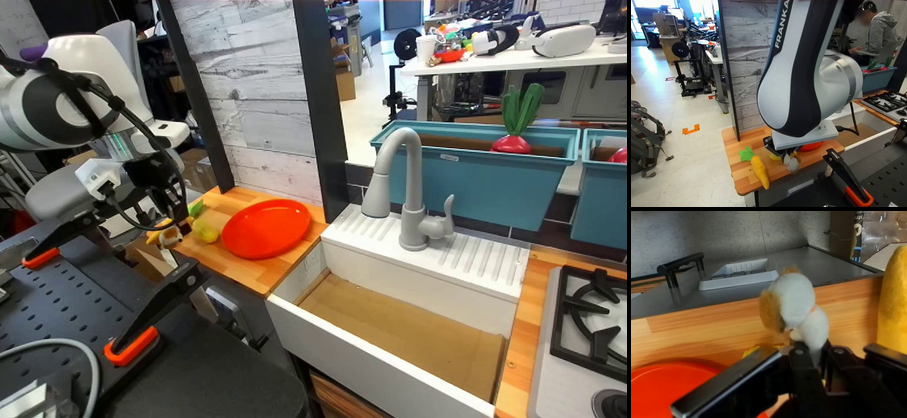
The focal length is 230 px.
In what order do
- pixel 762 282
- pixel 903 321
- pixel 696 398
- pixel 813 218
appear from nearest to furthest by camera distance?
pixel 696 398 → pixel 903 321 → pixel 762 282 → pixel 813 218

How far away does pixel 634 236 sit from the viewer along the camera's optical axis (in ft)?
2.481

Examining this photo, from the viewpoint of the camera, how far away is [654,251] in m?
0.773

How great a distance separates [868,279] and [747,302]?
103 mm

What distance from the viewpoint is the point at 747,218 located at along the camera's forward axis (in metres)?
0.736

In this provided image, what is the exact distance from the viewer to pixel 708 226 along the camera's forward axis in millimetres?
745

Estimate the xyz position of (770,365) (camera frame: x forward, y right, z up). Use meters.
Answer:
(0.114, 0.001, -0.026)

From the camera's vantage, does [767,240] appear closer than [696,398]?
No

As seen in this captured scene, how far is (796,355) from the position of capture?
12.4cm

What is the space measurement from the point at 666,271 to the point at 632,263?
541mm

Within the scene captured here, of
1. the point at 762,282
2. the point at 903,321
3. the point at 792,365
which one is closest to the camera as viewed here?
the point at 792,365

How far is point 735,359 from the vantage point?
21.8 cm

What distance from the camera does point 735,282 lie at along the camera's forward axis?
0.296 m

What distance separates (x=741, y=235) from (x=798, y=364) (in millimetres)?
709

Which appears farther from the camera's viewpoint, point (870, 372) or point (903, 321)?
point (903, 321)

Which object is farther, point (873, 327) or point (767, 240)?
point (767, 240)

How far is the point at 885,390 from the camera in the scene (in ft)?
0.296

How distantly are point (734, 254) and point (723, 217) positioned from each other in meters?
0.116

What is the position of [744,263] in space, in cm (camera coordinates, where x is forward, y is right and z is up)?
(46.1, -5.0, 10.4)

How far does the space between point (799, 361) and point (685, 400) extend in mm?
56

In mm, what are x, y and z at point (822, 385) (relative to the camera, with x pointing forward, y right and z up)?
(93, 22, -29)

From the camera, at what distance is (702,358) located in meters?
0.219

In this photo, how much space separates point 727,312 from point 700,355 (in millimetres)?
52
